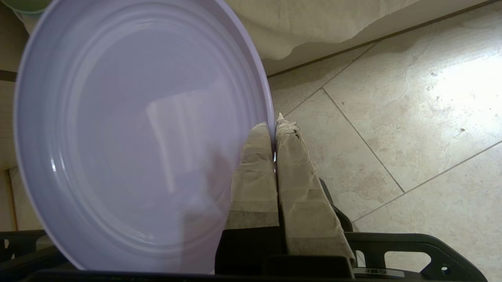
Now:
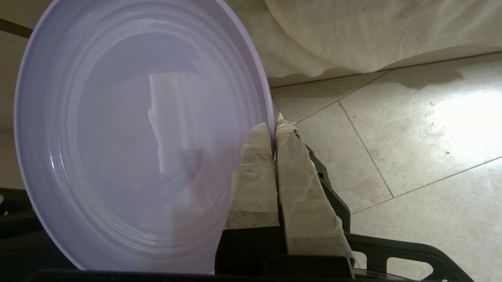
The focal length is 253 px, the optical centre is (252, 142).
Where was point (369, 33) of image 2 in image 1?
out of view
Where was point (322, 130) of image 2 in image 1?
[309, 124]
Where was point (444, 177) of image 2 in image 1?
[462, 160]
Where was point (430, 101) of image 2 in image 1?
[430, 70]
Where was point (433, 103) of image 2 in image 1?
[434, 73]
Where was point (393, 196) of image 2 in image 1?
[405, 192]
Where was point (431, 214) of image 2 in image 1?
[454, 207]
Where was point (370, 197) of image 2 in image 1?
[376, 196]
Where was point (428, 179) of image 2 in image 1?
[444, 165]
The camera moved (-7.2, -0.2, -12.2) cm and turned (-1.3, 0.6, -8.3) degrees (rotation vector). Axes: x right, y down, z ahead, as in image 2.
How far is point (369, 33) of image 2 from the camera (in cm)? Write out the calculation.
In image 1: out of view, so can't triangulate
Depth by eye ≈ 40.3 cm
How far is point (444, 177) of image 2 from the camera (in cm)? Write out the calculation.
In image 1: (462, 160)
Lens distortion: small
Corrected for the turn = (462, 160) rotated by (1.3, -0.6, 8.3) degrees = (453, 184)
Disparity in x = 453 - 444 = 9 px, too small to triangulate
Depth by eye ≈ 67.6 cm
